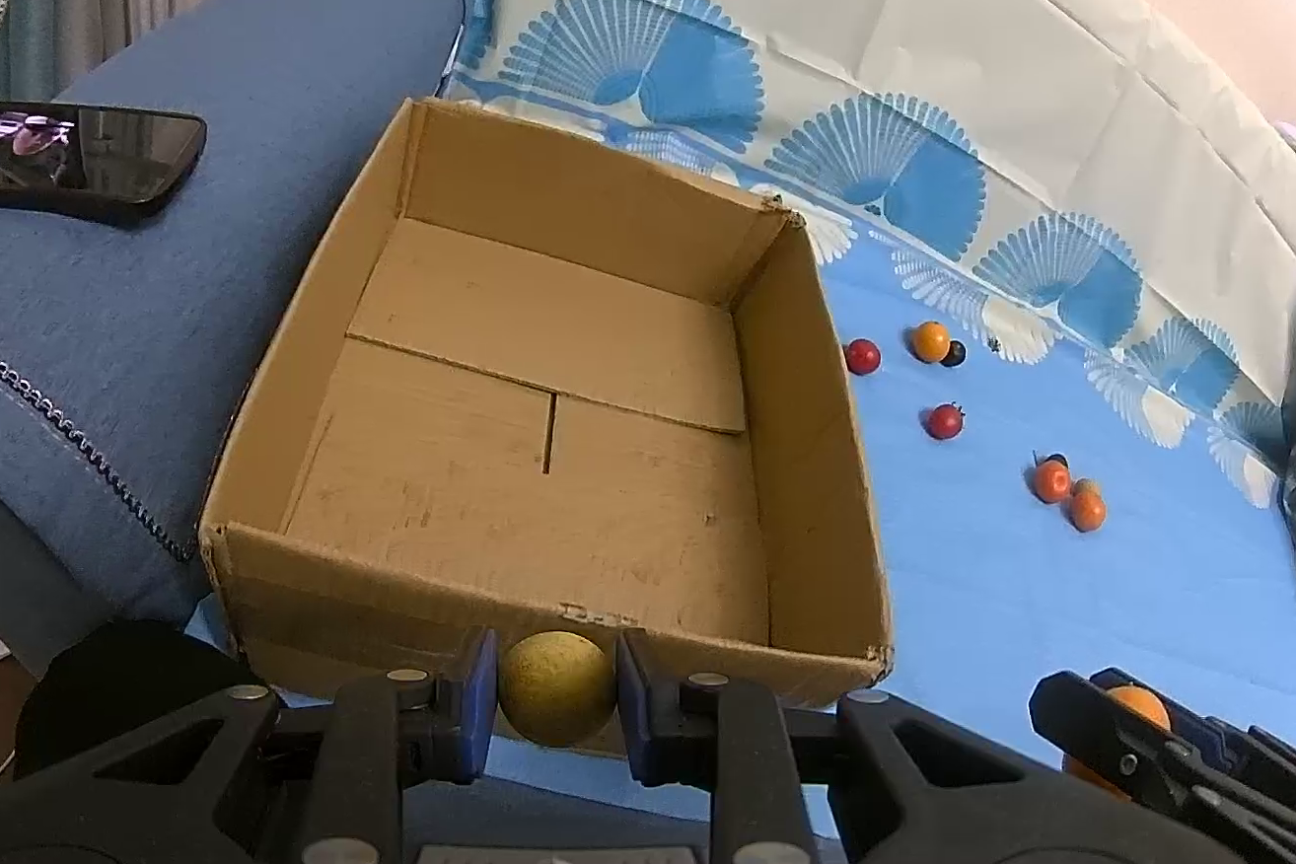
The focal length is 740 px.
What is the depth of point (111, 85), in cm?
32.1
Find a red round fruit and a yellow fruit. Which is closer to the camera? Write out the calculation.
Red round fruit: pixel (863, 352), depth ≈ 59.7 cm
Yellow fruit: pixel (556, 678), depth ≈ 13.0 cm
Comparison: 13.0 < 59.7
Closer: yellow fruit
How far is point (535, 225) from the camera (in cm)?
51.4
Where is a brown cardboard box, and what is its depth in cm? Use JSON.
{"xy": [550, 384], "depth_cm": 46.2}
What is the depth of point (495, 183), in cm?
49.0
